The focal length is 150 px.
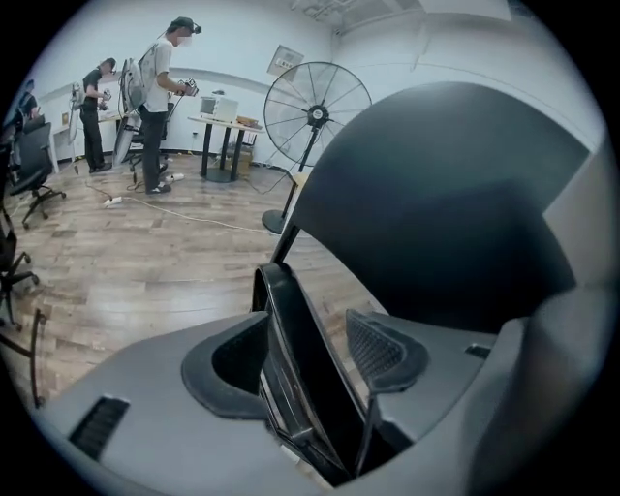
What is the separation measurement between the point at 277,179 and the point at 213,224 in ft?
5.71

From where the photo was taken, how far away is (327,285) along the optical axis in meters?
1.21

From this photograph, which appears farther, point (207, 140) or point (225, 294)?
point (207, 140)

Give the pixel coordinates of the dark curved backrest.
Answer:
(437, 195)

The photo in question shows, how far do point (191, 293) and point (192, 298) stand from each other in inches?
1.58

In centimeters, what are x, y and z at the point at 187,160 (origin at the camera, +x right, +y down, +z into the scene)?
(-208.1, -144.7, 187.5)

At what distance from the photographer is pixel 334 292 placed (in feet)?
3.87

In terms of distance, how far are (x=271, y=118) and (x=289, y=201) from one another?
2.473 ft

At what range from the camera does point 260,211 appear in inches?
62.69

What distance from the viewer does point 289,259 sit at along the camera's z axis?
1.26 m

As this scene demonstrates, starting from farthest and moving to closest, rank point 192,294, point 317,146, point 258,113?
1. point 258,113
2. point 317,146
3. point 192,294

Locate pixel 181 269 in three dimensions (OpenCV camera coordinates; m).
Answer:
(-0.833, 0.169, 0.775)

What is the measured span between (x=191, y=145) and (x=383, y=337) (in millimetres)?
3442

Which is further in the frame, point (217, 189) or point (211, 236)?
point (217, 189)

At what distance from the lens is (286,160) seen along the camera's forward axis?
9.431ft

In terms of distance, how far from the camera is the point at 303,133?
3.196 feet

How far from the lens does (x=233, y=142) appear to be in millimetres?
2105

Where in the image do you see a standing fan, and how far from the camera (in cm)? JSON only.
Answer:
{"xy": [315, 111], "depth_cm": 80.7}

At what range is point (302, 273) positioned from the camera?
3.932 feet
